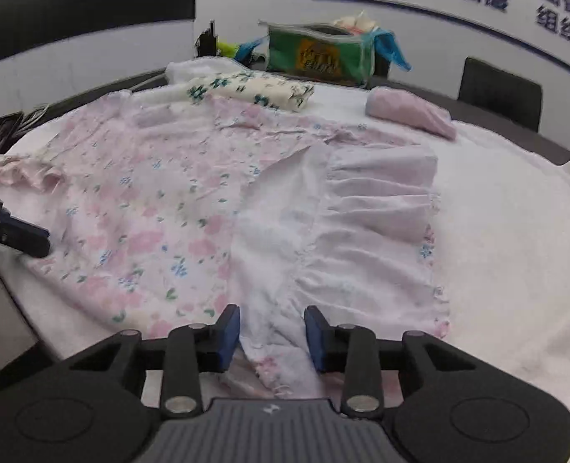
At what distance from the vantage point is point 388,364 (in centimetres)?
8.4

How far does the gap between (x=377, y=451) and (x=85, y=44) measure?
7.993ft

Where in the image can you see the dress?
(174, 215)

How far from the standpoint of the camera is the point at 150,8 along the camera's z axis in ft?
5.678

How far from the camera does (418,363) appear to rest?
69 mm

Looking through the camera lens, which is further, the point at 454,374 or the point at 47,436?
the point at 454,374

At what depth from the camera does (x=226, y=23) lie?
2399 millimetres

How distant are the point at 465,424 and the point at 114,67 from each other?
254.2 centimetres

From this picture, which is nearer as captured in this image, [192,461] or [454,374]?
[192,461]

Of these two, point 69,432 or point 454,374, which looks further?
point 454,374

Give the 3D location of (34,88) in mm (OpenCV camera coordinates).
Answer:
(-1607, -950, 1357)

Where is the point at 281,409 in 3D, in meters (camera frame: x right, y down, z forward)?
(0.000, 0.035, 0.054)

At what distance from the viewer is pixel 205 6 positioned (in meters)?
2.355

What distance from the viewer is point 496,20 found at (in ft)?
4.899

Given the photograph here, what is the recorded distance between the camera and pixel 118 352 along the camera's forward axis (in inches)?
2.74

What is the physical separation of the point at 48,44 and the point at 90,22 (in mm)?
320

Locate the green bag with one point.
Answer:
(315,55)

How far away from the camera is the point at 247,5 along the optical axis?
2251mm

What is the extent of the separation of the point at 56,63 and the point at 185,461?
7.654ft
